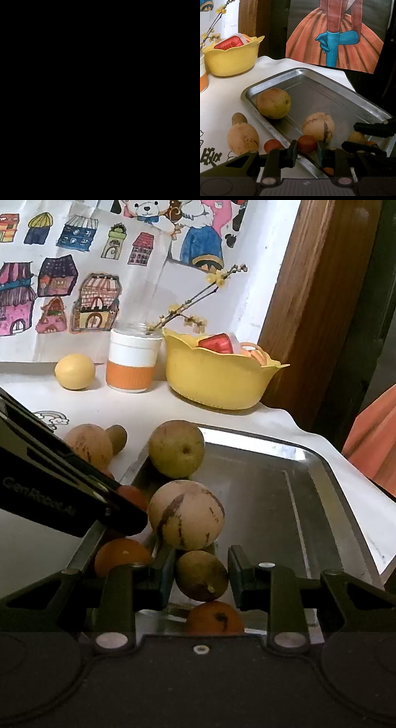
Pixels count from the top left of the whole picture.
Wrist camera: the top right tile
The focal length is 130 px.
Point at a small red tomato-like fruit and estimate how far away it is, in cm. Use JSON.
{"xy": [307, 144], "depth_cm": 15.0}
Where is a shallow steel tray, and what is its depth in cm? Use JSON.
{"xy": [363, 101], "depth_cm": 26.3}
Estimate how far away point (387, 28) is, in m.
0.563
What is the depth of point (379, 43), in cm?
63.7
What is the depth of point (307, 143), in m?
0.151
